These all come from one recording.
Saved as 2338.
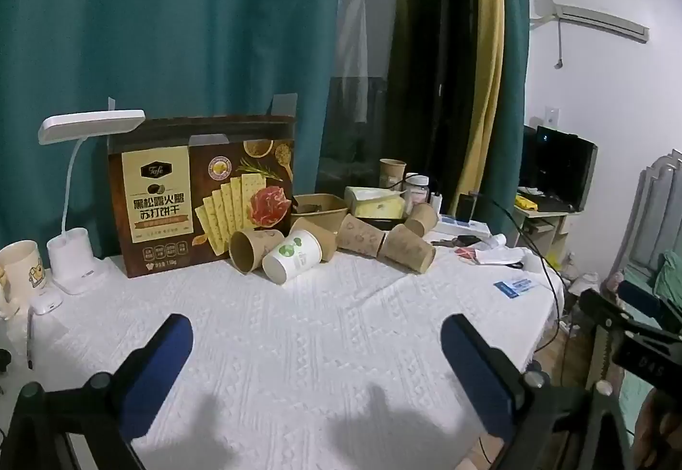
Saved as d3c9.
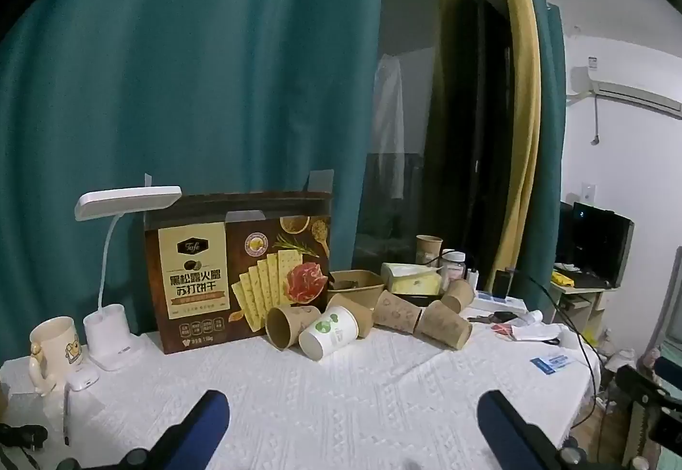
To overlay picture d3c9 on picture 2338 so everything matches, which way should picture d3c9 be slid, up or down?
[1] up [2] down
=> 1
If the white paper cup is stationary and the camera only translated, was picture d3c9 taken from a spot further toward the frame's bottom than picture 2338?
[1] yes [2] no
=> 2
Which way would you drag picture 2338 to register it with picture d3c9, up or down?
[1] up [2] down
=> 2
